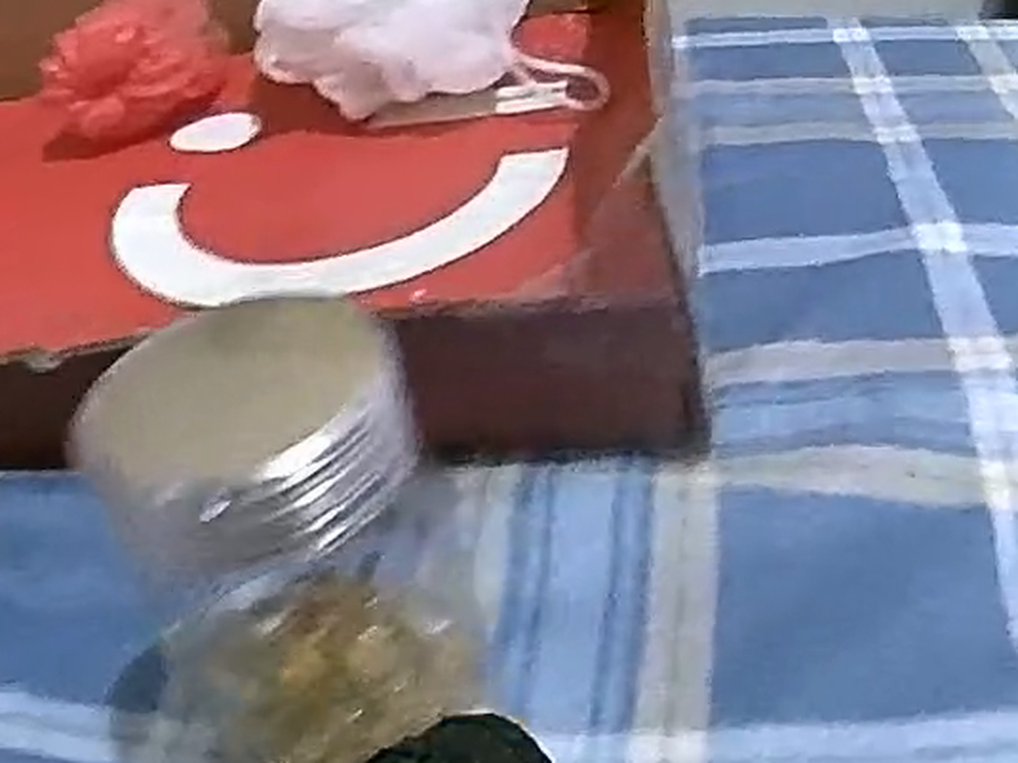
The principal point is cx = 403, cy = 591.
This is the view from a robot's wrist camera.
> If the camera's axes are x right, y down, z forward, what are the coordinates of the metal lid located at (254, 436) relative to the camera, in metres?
(-0.016, -0.010, 0.131)
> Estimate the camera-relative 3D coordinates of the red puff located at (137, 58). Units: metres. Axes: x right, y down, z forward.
(-0.089, -0.161, 0.372)
